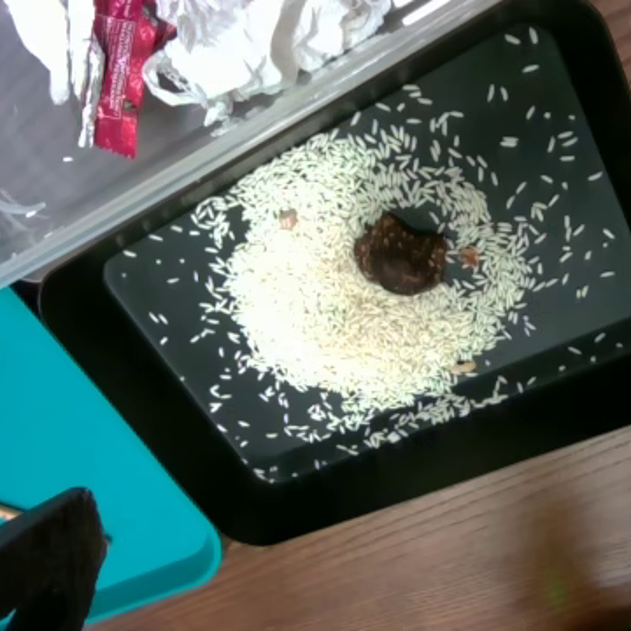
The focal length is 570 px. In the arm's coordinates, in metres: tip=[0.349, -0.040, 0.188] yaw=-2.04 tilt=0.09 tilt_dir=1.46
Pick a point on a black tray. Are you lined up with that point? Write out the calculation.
Black tray: at (598, 397)
Going straight down, the gripper lands at: (406, 206)
Offset right in the picture: about 0.100 m
Offset up in the picture: about -0.091 m
Picture right, in the arm's axes = (cos(yaw), sin(yaw)) = (cos(-2.04), sin(-2.04)) = (-0.452, -0.892)
Picture up, in the arm's axes = (-sin(yaw), cos(yaw)) = (0.892, -0.452)
Move = offset right * picture right + offset up * picture up = 0.100 * (-0.452, -0.892) + (-0.091) * (0.892, -0.452) = (-0.126, -0.048) m
New position = tip + move = (0.349, -0.040) + (-0.126, -0.048) = (0.223, -0.088) m
Length of the move = sqrt((-0.126)^2 + (-0.048)^2) = 0.135 m
Lined up (within 0.02 m)? 0.135 >= 0.02, so no
